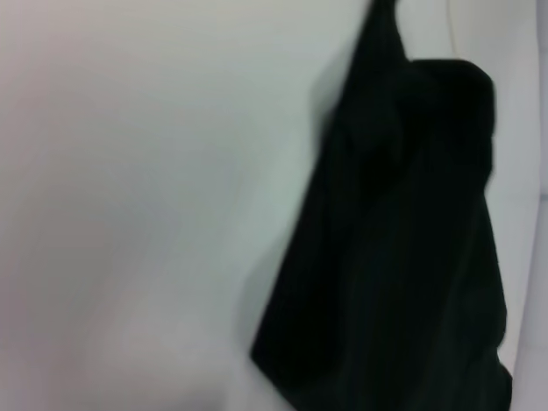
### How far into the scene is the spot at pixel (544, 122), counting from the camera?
around 44 inches

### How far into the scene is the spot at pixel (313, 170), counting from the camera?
around 10 inches

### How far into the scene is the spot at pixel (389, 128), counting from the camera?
around 12 inches

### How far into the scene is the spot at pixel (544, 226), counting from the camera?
around 47 inches

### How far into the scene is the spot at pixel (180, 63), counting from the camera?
around 6 inches

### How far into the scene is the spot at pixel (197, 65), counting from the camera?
around 7 inches

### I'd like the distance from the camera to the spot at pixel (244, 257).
around 8 inches

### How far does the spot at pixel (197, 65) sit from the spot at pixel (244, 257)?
around 3 inches

